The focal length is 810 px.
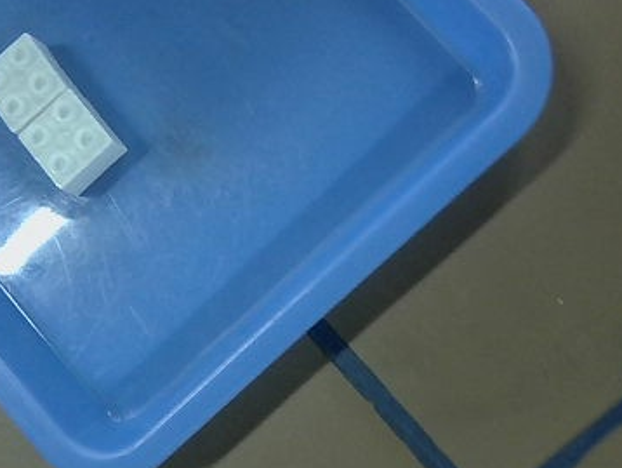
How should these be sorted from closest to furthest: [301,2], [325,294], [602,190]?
1. [325,294]
2. [602,190]
3. [301,2]

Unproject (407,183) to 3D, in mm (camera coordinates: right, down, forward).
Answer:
(38, -20, 330)

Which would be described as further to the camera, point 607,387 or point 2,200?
point 2,200

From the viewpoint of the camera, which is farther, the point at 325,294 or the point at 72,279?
the point at 72,279

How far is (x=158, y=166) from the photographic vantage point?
14.38 inches

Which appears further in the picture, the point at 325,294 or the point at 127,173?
the point at 127,173

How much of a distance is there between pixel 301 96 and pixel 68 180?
0.108 meters

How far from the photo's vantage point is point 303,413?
0.346m

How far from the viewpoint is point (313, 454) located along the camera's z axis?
0.344 meters

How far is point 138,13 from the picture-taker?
373 millimetres

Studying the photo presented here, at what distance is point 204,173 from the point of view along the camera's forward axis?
362mm

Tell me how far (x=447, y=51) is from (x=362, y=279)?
0.105 metres

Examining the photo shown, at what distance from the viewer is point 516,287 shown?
1.115ft

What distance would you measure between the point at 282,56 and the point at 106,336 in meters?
0.147

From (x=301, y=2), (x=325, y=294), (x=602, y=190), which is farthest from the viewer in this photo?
(x=301, y=2)

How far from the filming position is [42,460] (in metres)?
0.360

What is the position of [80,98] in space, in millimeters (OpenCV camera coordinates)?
(-102, -60, 358)

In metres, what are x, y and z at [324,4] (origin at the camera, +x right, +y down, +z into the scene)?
(0.005, -0.098, 0.359)

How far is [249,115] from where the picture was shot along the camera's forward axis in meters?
0.361

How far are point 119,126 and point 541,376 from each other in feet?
0.706

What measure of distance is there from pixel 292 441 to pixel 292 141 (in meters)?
0.131

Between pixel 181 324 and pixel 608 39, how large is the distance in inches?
8.45

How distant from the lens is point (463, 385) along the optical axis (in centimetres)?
33.9
